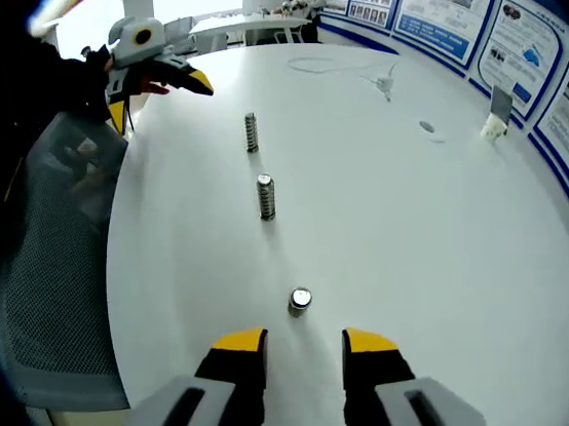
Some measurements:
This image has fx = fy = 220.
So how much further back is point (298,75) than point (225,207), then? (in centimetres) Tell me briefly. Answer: That's about 22.8 cm.
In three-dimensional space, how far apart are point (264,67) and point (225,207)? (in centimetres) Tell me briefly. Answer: About 48.1 cm apart.
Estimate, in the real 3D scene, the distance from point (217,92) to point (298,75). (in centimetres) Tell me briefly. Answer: 20.7 cm
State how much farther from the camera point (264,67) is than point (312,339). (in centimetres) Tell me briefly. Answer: Point (264,67) is 34.0 cm farther back.
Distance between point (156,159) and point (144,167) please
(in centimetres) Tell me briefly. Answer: Somewhere around 2.4 cm.
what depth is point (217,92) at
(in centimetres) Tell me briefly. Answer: The camera is 41.1 cm from point (217,92).
